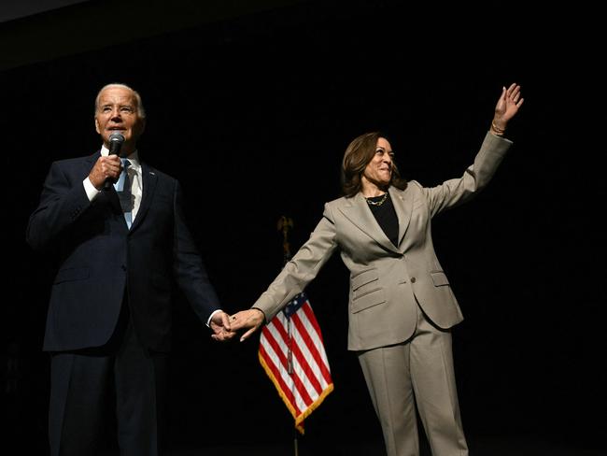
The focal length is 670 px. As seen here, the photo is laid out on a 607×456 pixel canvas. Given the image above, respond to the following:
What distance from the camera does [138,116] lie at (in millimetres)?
2201

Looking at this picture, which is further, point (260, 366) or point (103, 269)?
point (260, 366)

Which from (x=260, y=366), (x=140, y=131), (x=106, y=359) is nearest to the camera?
(x=106, y=359)

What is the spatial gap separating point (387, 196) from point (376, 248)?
0.24 m

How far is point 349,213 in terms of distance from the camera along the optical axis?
249 cm

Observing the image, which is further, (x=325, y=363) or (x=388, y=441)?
(x=325, y=363)

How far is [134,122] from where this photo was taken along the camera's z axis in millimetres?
2178

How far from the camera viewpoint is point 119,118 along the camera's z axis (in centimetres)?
213

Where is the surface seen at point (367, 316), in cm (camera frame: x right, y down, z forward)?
(22, 31, 234)

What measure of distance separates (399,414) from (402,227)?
0.64 metres

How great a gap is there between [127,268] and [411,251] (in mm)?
980

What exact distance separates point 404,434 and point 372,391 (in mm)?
177

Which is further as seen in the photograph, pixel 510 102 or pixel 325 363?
pixel 325 363

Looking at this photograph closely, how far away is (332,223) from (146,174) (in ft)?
2.45

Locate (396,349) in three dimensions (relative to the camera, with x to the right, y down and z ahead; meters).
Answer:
(0.31, 0.41, 2.28)

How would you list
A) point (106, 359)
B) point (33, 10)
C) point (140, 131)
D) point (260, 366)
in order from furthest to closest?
point (260, 366) → point (33, 10) → point (140, 131) → point (106, 359)

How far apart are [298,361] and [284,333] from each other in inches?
8.1

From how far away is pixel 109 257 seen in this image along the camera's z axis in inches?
77.4

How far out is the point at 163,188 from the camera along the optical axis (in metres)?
2.17

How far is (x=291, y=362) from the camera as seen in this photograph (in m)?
4.25

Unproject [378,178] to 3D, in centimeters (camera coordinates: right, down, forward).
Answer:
(28, -19, 253)

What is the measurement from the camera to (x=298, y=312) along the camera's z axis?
434 centimetres

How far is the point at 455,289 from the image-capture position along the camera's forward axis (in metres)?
4.42
